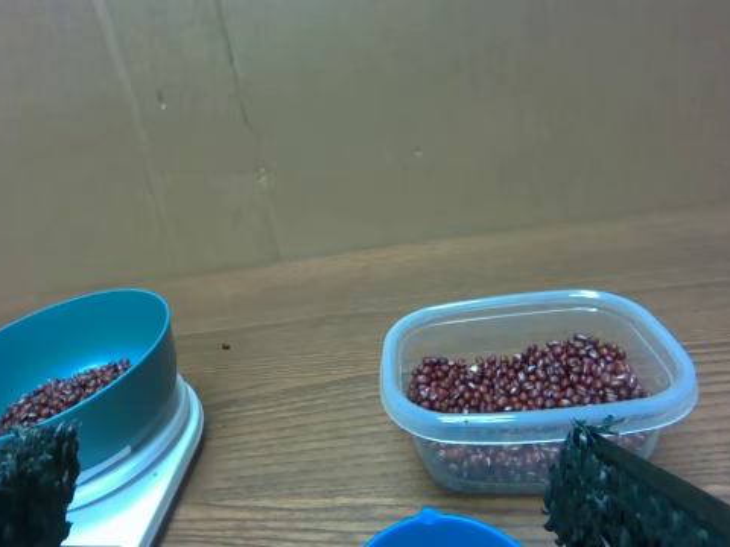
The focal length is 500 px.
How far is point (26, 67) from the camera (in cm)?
58.2
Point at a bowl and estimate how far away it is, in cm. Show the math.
Location: (488, 453)
Edges: (388, 413), (693, 369)
Apparent size = √((693 - 388)² + (413 - 369)²) = 308 px
True size ≈ 15.1 cm
Distance = focal length × true size / apparent size = 500 × 15.1 / 308 = 24.5 cm
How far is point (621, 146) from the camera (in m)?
0.539
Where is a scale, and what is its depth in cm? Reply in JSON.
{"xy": [128, 488], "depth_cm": 31.1}
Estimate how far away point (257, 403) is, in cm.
40.0
